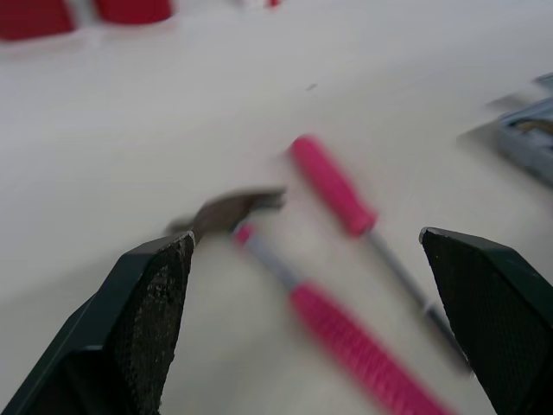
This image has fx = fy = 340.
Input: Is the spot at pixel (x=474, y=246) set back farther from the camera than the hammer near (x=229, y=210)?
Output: no
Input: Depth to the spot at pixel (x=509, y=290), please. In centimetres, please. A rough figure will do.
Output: 7 cm
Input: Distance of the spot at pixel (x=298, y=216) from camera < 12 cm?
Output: no
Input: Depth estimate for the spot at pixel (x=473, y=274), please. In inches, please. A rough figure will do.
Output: 3 in
